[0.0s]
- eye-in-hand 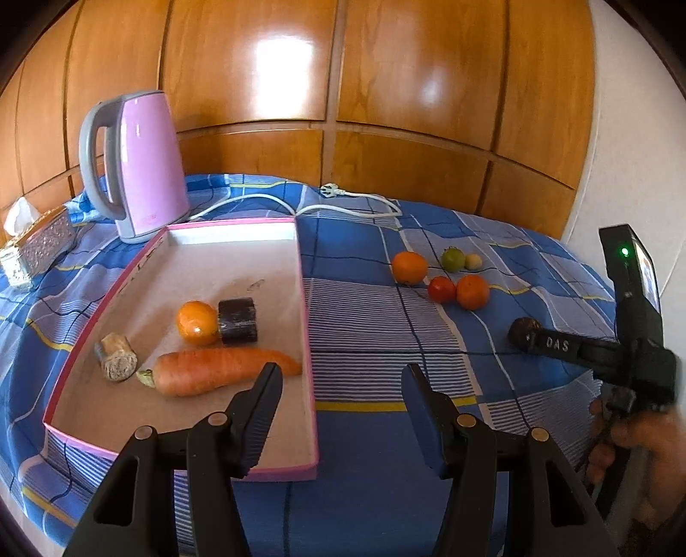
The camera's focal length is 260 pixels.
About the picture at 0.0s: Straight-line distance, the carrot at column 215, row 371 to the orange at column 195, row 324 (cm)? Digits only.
4.5

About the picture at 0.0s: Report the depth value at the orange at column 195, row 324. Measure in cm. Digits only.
17.0

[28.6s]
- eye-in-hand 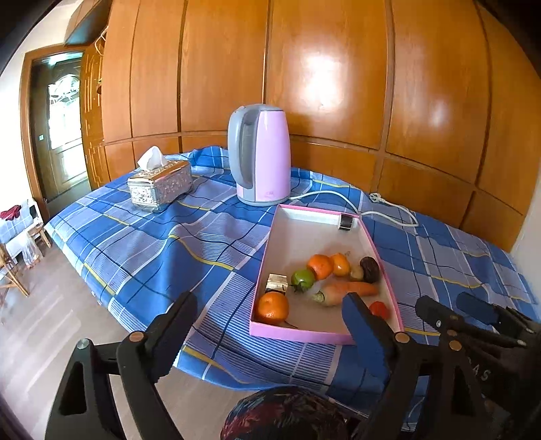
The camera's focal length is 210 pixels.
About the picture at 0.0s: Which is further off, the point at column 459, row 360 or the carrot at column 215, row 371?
point at column 459, row 360

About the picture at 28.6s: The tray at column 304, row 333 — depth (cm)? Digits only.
20.2

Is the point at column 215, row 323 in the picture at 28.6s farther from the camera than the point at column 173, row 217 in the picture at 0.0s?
no

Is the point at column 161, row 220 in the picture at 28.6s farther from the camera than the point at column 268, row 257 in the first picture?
yes

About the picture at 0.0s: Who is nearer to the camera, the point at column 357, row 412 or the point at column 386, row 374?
point at column 357, row 412

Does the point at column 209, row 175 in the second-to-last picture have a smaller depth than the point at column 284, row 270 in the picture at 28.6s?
no

